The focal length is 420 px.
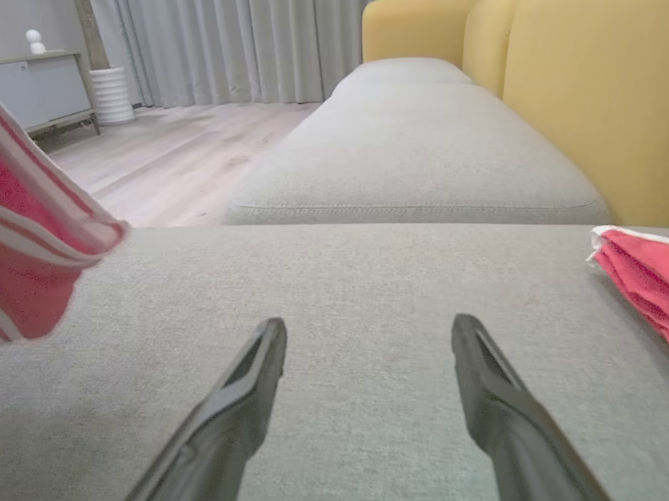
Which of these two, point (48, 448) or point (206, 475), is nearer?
point (206, 475)

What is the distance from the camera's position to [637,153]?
534 mm

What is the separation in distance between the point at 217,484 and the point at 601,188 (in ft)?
2.298

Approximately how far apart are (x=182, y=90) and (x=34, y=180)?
13.690ft

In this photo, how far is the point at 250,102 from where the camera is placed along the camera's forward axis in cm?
386.5

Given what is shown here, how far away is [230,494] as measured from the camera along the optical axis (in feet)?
0.222

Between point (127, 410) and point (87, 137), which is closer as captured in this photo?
point (127, 410)

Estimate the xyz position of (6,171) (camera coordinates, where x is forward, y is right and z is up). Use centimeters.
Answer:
(15.6, -11.7, 2.8)

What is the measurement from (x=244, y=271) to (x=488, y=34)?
1.774m

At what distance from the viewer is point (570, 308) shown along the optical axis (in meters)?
0.249

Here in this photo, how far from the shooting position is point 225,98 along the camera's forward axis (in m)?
3.880

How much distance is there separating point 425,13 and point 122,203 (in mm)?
1989

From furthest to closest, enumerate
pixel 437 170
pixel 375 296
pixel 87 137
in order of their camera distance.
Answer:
pixel 87 137 > pixel 437 170 > pixel 375 296

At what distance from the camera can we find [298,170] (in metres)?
0.642

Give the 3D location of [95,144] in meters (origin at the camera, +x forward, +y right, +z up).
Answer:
(2.730, -1.483, 0.651)

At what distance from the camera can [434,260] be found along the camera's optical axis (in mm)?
318

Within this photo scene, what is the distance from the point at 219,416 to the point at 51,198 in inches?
5.37

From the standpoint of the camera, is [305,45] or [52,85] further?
[305,45]

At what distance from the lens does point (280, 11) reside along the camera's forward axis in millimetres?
3502

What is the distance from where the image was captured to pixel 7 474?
17.4cm

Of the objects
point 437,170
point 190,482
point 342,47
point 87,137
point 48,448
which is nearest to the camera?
point 190,482

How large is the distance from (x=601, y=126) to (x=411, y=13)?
224.5 cm

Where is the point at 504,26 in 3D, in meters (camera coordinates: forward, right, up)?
(1.468, 0.588, 0.773)
